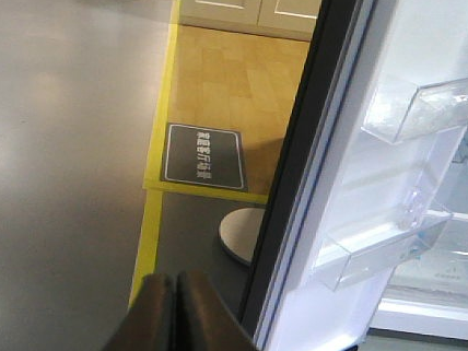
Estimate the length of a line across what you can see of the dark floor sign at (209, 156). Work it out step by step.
Real size: about 29.0 cm
Opposite edges: (165, 151), (242, 161)
Size in pixels = sqrt((242 - 165)^2 + (161 - 151)^2) = 78 px
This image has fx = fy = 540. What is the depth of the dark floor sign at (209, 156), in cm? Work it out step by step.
Distance = focal length * real size / size in pixels = 540 * 29.0 / 78 = 200.8 cm
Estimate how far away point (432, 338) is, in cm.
137.1
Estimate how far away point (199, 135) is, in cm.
215.9
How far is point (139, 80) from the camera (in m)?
2.554
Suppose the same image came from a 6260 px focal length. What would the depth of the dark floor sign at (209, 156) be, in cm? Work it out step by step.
Distance = focal length * real size / size in pixels = 6260 * 29.0 / 78 = 2327.4 cm
